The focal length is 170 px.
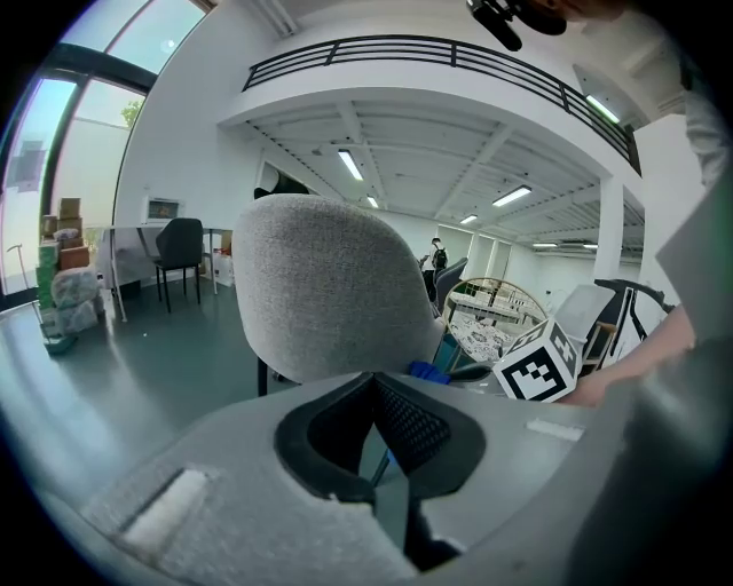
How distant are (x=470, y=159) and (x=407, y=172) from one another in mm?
1445

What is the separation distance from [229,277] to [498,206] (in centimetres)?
576.5

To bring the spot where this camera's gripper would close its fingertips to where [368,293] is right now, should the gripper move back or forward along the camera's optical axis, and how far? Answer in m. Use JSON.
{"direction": "forward", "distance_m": 0.071}

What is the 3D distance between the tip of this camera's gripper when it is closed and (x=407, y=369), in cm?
17.4

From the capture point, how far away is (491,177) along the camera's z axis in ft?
8.01

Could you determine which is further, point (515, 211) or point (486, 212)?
point (486, 212)

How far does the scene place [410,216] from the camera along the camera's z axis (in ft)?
15.60

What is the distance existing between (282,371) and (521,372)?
12.52 inches

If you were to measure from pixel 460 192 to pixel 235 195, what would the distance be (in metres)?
4.66

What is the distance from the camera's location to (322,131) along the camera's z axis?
2.19 meters

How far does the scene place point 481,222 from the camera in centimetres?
435.1

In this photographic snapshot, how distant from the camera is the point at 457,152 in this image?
6.879 ft

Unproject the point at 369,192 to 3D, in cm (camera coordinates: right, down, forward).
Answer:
(3.0, -290.7, 480.8)

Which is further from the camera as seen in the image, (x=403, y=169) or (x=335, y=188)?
(x=335, y=188)

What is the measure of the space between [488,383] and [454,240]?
5.29 meters

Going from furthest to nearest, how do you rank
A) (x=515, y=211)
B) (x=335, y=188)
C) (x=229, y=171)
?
(x=335, y=188) > (x=515, y=211) > (x=229, y=171)

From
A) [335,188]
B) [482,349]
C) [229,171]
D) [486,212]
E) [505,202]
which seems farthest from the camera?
[335,188]

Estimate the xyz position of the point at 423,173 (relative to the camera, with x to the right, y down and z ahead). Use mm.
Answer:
(1140, -2420, 3124)

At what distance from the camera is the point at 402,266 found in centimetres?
17.7

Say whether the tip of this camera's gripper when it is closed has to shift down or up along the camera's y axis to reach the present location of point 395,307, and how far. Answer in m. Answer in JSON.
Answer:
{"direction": "up", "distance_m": 0.033}

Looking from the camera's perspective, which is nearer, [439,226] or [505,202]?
[505,202]

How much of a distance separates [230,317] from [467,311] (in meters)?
2.10

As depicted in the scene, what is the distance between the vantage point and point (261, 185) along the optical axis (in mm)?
2850

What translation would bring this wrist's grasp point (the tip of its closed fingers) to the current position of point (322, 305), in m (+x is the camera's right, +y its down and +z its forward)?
(-0.057, -0.037, 0.072)

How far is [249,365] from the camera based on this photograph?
2.910 feet

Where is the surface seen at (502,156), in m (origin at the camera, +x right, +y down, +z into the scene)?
(1.964, -1.960, 1.777)

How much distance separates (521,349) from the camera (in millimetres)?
141
